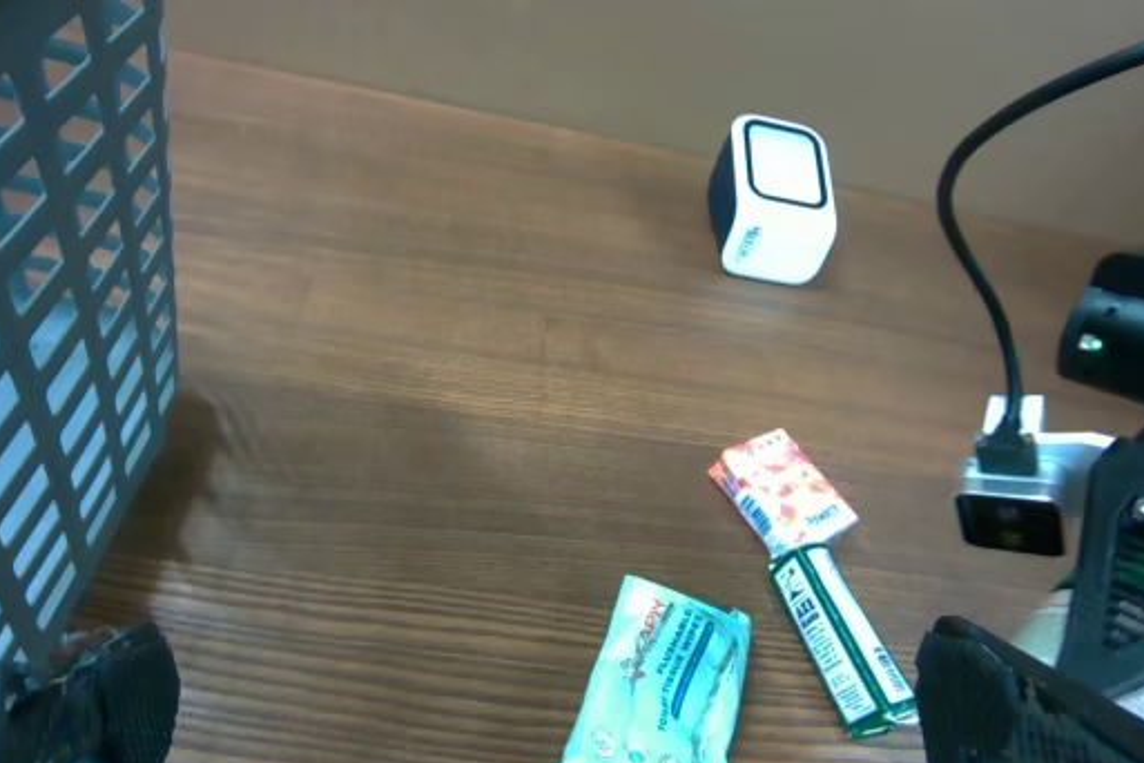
will need to grip the green packet at [873, 699], how wide is it
I need it in cm. Roughly is fine. Number only.
3
What is the distance between the camera and the green packet at [873, 699] in cm? Roughly is fine. Number only.
35
